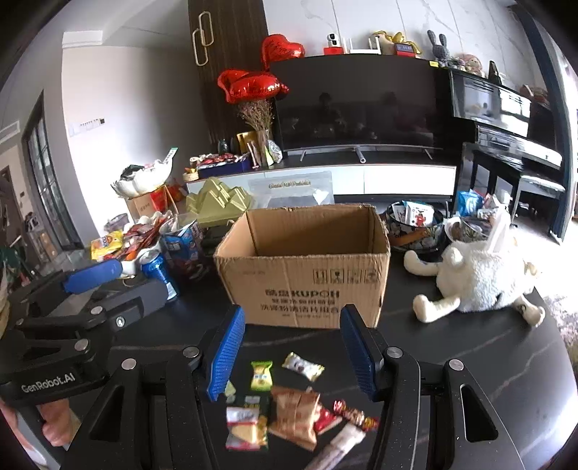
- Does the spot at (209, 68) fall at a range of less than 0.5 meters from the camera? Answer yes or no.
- No.
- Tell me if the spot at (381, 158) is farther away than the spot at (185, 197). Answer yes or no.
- No.
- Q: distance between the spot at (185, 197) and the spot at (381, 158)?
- Approximately 2.25 meters.
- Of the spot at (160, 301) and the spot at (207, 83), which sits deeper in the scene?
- The spot at (207, 83).
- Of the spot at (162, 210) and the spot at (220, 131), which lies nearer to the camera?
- The spot at (220, 131).
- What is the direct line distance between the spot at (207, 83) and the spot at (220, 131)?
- Approximately 0.46 meters.
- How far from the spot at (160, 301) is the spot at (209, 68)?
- Approximately 1.98 meters.
